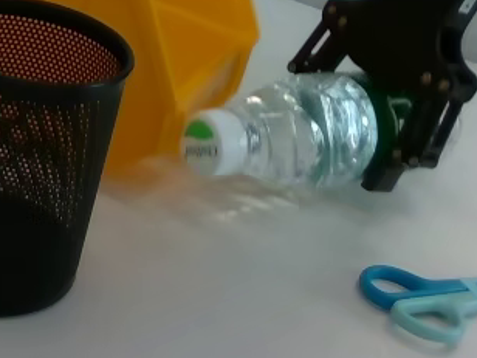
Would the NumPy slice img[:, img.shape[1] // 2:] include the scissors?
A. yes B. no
A
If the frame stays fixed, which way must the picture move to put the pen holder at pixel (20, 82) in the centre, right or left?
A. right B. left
A
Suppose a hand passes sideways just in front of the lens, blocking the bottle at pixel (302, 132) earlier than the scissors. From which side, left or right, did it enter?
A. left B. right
A
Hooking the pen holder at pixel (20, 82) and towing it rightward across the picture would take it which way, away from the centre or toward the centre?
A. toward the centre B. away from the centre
A
